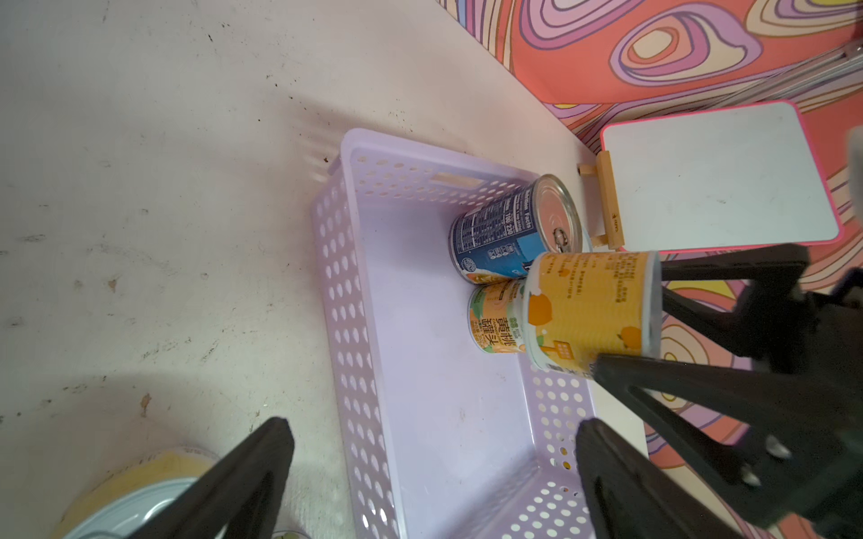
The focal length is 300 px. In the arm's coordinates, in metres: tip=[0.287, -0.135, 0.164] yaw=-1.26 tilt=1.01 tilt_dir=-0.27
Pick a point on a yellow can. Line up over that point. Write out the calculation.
Yellow can: at (591, 294)
Where the gripper would land: (286, 400)
Gap right in the picture: about 0.105 m
Gap up in the picture: about 0.056 m
Picture right, in the arm's axes = (cos(yaw), sin(yaw)) = (cos(-1.26), sin(-1.26)) = (0.306, -0.952)
Picture up, in the arm's axes = (-sin(yaw), cos(yaw)) = (0.952, 0.306)
Move = gap right * picture right + gap up * picture up = 0.105 * (0.306, -0.952) + 0.056 * (0.952, 0.306) = (0.085, -0.083) m
New position = tip + move = (0.287, -0.135) + (0.085, -0.083) = (0.372, -0.218) m
Length of the move = sqrt(0.085^2 + (-0.083)^2) = 0.119 m
Lined up to begin with (within 0.02 m)? 0.119 >= 0.02, so no
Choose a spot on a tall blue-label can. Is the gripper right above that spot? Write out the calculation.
Tall blue-label can: at (522, 225)
Where the gripper would land: (286, 400)
Gap right in the picture: about 0.152 m
Gap up in the picture: about 0.132 m
Picture right, in the arm's axes = (cos(yaw), sin(yaw)) = (cos(-1.26), sin(-1.26)) = (0.306, -0.952)
Picture up, in the arm's axes = (-sin(yaw), cos(yaw)) = (0.952, 0.306)
Move = gap right * picture right + gap up * picture up = 0.152 * (0.306, -0.952) + 0.132 * (0.952, 0.306) = (0.172, -0.104) m
New position = tip + move = (0.287, -0.135) + (0.172, -0.104) = (0.459, -0.239) m
Length of the move = sqrt(0.172^2 + (-0.104)^2) = 0.201 m
Lined up (within 0.02 m)? 0.201 >= 0.02, so no
